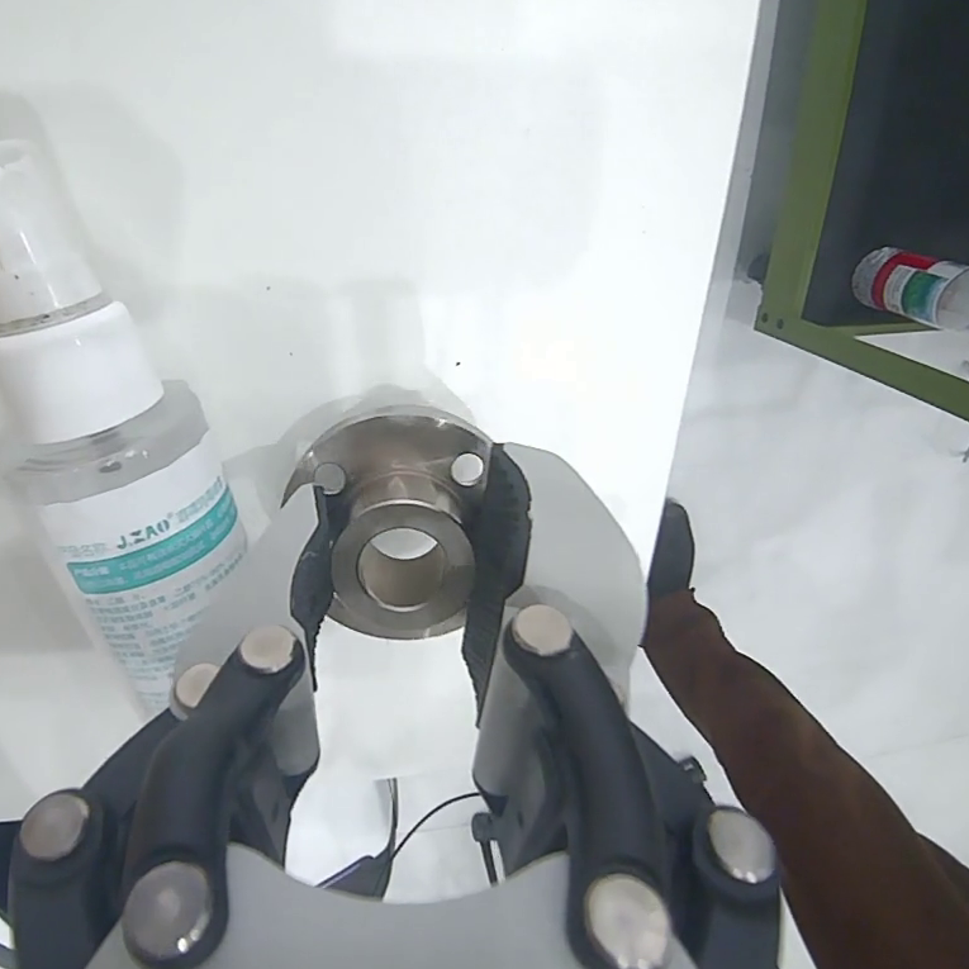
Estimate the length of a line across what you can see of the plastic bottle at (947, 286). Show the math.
True size ≈ 6.7 cm
Opposite edges: (938, 329), (953, 262)
Apparent size = √((953 - 938)² + (329 - 262)²) = 69 px
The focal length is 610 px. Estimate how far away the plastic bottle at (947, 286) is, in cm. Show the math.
Distance = focal length × true size / apparent size = 610 × 6.7 / 69 = 59.2 cm
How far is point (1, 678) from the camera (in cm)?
17.1
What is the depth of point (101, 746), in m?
0.19
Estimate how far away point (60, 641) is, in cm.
16.6
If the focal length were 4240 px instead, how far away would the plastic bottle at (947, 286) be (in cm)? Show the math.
Distance = focal length × true size / apparent size = 4240 × 6.7 / 69 = 411.7 cm
